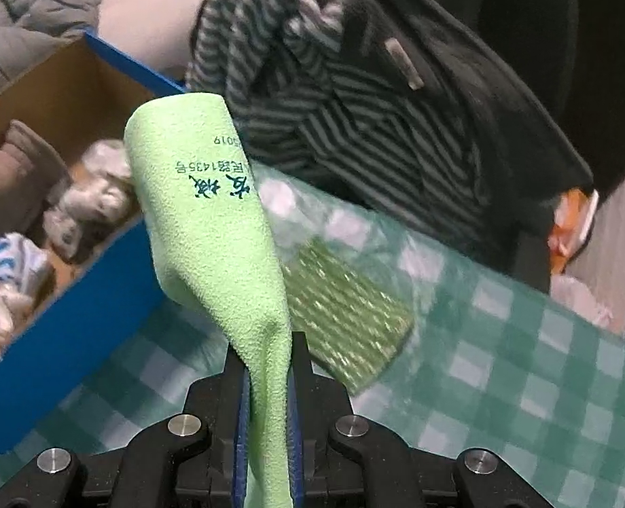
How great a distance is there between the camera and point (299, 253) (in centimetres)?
32.4

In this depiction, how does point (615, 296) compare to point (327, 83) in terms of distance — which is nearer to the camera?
point (327, 83)

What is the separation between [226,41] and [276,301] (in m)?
0.459

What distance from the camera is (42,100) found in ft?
1.045

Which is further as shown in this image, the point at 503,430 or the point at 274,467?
the point at 503,430

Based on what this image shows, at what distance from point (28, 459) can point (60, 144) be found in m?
0.304

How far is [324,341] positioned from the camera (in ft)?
0.978

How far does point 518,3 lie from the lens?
0.362 metres

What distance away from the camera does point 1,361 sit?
0.595 feet

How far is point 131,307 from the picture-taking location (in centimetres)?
27.7

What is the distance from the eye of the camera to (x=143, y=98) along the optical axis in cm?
31.5

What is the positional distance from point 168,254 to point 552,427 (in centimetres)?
32.5

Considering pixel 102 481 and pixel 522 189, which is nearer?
pixel 102 481

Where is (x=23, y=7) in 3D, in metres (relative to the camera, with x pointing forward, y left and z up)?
(0.728, 0.707, 0.623)

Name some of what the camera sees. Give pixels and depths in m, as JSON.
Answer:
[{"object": "green-checked tablecloth", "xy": [520, 379], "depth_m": 0.299}]

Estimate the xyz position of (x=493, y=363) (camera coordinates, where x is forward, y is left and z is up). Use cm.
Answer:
(30.5, -14.6, -8.6)

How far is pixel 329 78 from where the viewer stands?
50.2 centimetres

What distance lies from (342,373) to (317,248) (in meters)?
0.097
